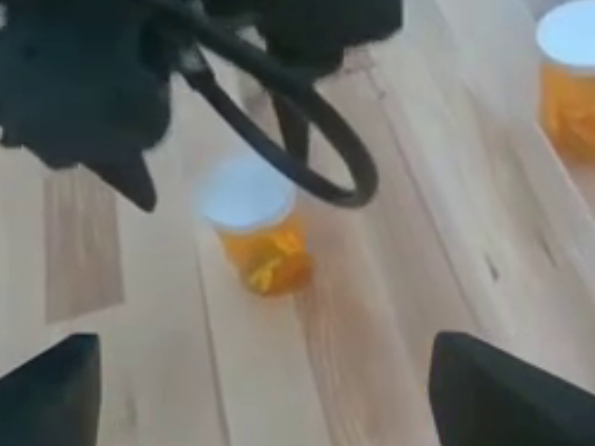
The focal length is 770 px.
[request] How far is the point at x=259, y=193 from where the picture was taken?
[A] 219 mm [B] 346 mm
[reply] [B] 346 mm
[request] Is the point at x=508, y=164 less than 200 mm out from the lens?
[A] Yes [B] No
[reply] [B] No
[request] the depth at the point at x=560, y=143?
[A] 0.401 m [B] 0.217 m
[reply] [A] 0.401 m
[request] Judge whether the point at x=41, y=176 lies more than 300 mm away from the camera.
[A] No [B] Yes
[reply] [B] Yes
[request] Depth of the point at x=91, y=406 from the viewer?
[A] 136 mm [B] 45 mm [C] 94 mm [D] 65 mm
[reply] [C] 94 mm
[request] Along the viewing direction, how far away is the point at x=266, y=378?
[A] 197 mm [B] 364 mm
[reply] [B] 364 mm
